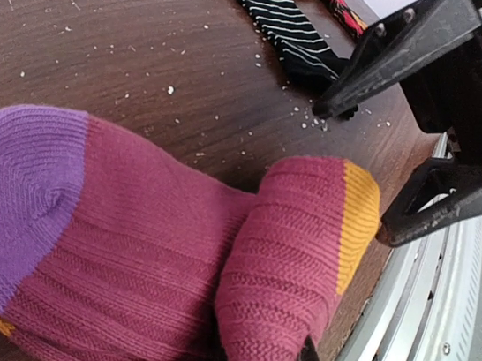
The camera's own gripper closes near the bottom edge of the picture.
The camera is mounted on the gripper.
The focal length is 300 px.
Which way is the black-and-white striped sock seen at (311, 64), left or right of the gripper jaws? Right for the black-and-white striped sock seen at (311, 64).
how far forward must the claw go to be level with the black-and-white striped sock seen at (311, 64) The black-and-white striped sock seen at (311, 64): 17.2 cm.
